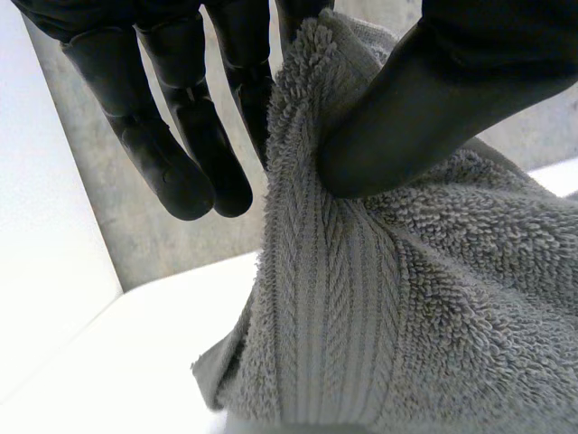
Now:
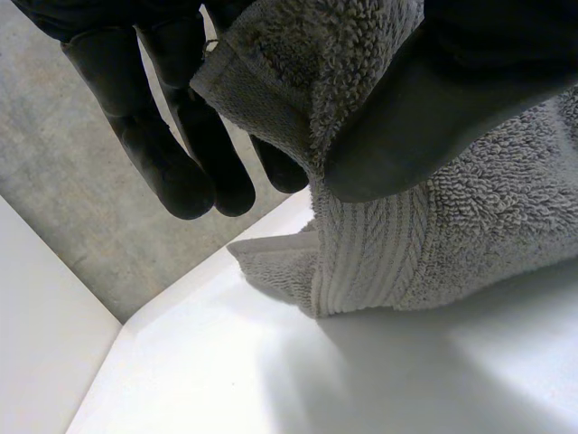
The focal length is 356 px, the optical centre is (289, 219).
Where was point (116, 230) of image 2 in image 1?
[151, 206]
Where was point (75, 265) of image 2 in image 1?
[104, 224]
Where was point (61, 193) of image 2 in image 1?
[117, 157]
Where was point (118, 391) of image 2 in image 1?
[95, 355]
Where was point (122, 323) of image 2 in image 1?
[124, 291]
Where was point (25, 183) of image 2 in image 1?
[91, 138]
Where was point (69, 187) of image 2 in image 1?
[126, 154]
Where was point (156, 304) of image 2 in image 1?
[160, 286]
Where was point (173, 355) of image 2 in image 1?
[154, 343]
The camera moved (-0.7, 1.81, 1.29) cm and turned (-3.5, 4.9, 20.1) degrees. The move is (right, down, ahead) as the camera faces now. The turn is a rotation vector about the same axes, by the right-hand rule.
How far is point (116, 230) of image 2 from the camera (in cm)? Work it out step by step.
Match in image 1: (151, 206)
Lens distortion: small
Without the rotation = (151, 206) rotated by (3.5, -4.9, -20.1) degrees = (116, 239)
Shift in y = 239 − 230 = 9 px, too small to triangulate
Estimated depth ≈ 63.7 cm
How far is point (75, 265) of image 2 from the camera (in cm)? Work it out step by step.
Match in image 1: (104, 224)
Lens distortion: small
Without the rotation = (104, 224) rotated by (3.5, -4.9, -20.1) degrees = (75, 274)
Shift in y = 274 − 265 = 9 px, too small to triangulate
Estimated depth ≈ 63.0 cm
